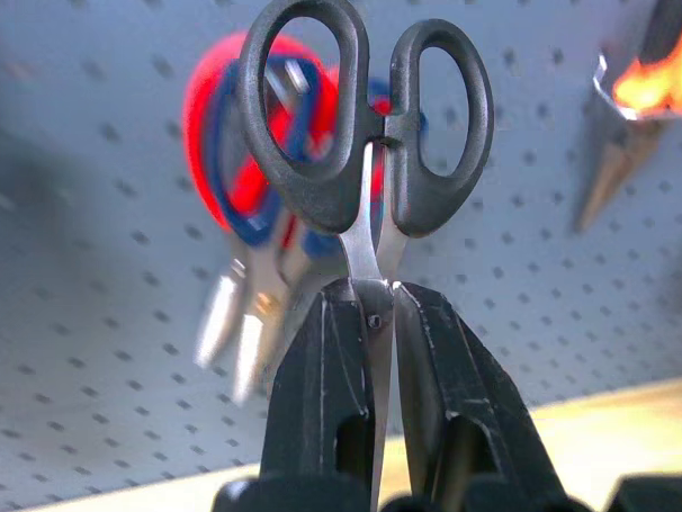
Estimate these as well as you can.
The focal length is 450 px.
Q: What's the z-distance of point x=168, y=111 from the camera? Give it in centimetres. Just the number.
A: 17.6
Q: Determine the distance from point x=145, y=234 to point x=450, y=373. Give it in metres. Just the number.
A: 0.174
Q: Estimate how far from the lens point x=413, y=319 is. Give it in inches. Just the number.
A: 3.5
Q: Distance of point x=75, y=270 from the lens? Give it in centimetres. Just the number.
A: 20.8
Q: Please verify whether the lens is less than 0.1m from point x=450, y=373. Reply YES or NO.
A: YES.
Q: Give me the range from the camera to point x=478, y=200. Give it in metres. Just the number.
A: 0.232
